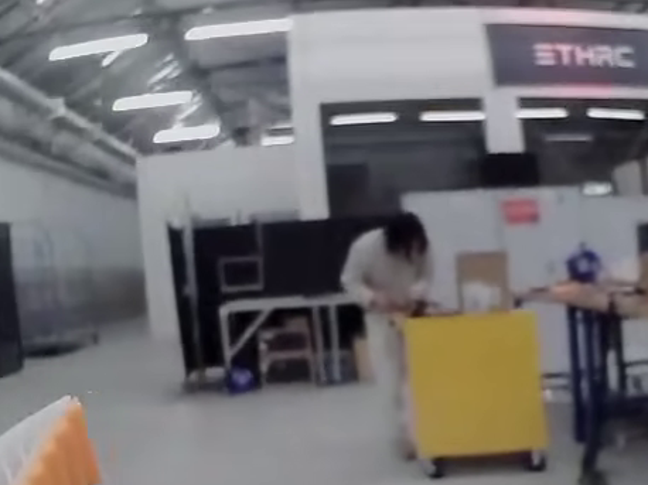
sensor-to-pixel <297, 443> distance ... 5.39m
3D dist pixel <105, 259> to pixel <38, 321> ... 1.65m
pixel <36, 225> distance from lens ... 8.39m
measured distance pixel <36, 225> to pixel <415, 34> ... 4.69m
range to pixel <105, 259> ... 9.68m
pixel <38, 321> distance from lens ... 8.22m
camera range to pixel <290, 262> ... 7.41m
